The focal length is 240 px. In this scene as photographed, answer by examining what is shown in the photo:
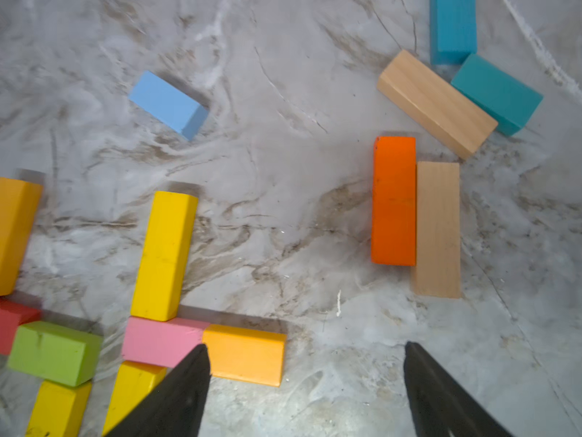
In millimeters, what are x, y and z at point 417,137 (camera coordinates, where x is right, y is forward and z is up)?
(103, 190, 61)

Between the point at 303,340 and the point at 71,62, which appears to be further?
the point at 71,62

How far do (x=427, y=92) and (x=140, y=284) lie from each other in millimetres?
256

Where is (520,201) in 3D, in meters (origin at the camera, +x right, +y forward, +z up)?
(0.173, 0.172, 0.012)

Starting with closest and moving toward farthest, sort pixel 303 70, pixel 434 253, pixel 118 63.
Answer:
pixel 434 253, pixel 303 70, pixel 118 63

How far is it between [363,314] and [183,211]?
156 millimetres

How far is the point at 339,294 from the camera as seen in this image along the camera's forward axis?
7.27 inches

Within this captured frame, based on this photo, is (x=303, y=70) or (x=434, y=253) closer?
(x=434, y=253)

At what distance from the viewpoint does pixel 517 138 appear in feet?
0.583

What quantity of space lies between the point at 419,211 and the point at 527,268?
0.292 feet

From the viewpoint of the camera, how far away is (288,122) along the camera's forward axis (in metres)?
0.208

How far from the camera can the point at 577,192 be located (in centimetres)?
16.6

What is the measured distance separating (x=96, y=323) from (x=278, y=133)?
0.209m

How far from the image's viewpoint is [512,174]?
175mm

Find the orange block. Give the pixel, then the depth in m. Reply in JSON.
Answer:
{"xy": [393, 200], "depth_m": 0.173}

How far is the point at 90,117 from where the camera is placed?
23.9 centimetres

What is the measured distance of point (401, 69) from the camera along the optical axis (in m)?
0.183

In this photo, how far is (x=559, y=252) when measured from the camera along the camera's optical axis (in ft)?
0.538
